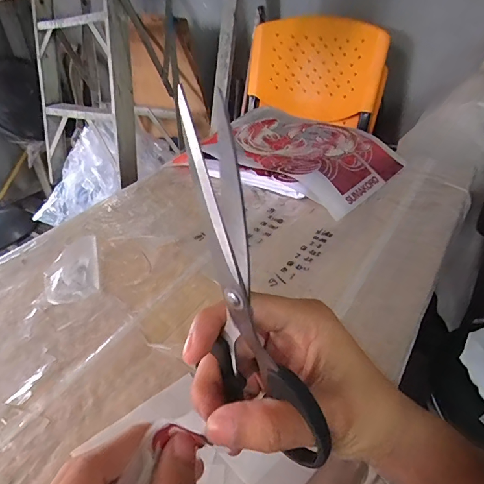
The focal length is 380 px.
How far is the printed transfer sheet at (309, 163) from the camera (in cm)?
74.5
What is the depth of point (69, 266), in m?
0.52
